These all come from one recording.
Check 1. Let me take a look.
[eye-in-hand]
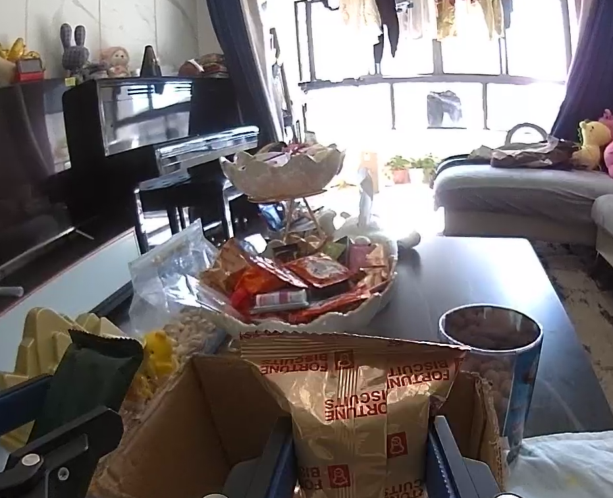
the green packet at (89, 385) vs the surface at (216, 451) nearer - The green packet at (89, 385).
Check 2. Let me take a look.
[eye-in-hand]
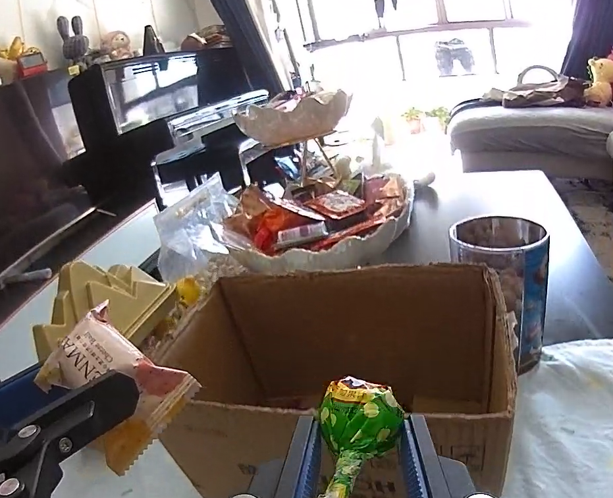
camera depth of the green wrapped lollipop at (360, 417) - 0.10 m.
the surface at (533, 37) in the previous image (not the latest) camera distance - 2.75 m.
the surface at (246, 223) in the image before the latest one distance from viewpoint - 2.26 m.
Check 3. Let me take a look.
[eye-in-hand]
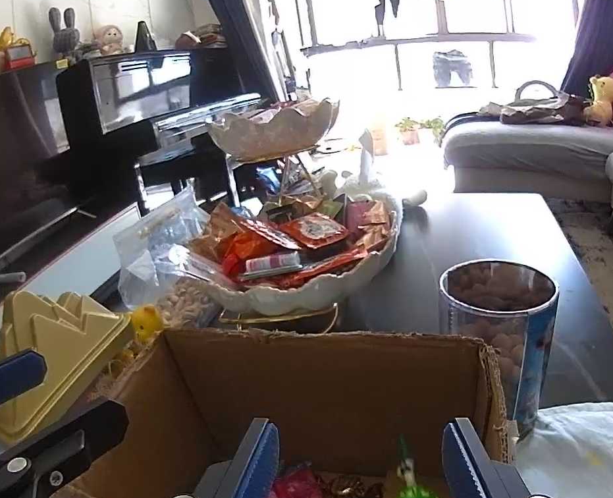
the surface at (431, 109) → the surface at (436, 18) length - 0.95 m.
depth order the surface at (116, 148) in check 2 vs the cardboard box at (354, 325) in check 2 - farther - The surface at (116, 148) in check 2.
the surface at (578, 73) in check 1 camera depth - 1.96 m.
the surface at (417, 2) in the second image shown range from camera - 3.33 m.
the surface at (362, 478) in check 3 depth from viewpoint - 0.29 m.
